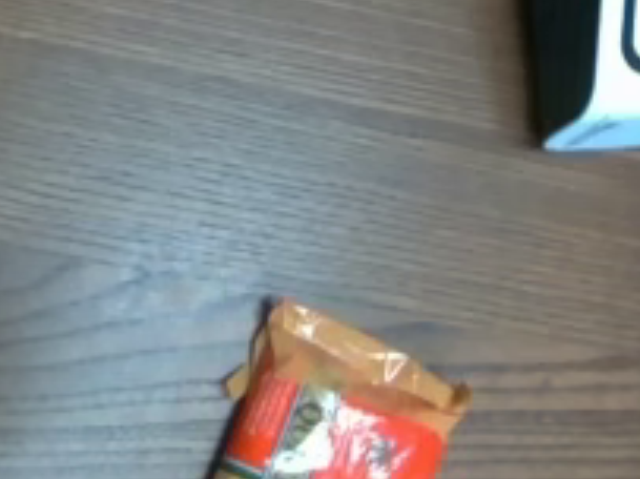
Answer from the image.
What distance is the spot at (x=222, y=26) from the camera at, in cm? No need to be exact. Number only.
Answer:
46
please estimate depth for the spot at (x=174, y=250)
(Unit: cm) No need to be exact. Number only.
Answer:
44
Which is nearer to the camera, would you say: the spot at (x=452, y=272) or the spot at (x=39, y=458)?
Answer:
spot at (x=39, y=458)
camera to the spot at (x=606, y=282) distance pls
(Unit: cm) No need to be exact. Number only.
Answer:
51
